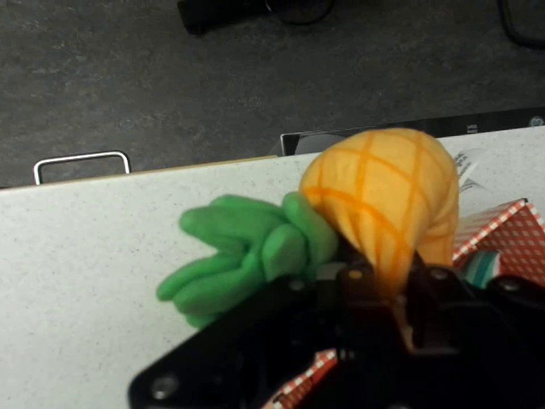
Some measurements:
Roughly how much farther back than the pale counter @ (41, 272) is the spot at (48, 58)?
81.4 cm
Roughly how much farther back than the spot at (452, 284) is the red-checkered basket @ (535, 250)?
23.0 cm
Roughly how much farther back than the spot at (544, 212) is the spot at (37, 30)?
76.7 cm
Calculate the distance from the pale counter @ (41, 272) to the red-checkered basket @ (535, 250).
44.6 cm
What depth does the camera see the spot at (466, 263) at?
38.8 cm
How far into the scene is the spot at (415, 68), counting from the camera?
131.8 cm
Find the depth of the spot at (34, 195).
39.5 cm
